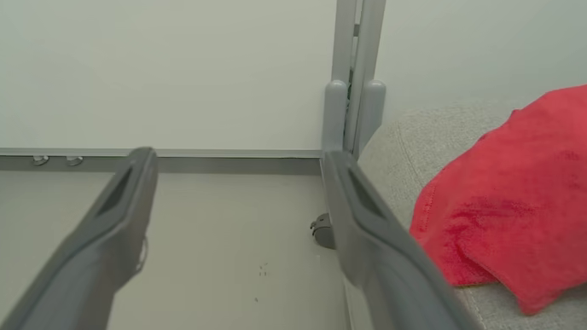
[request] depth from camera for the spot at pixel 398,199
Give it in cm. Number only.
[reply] 42.6
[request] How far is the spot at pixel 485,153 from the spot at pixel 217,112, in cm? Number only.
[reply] 57.4
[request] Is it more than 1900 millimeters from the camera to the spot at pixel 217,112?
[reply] No
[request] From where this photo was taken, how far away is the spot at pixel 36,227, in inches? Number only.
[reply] 30.6
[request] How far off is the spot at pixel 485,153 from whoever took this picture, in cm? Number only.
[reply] 33.4
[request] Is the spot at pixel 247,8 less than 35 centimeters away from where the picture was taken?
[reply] No
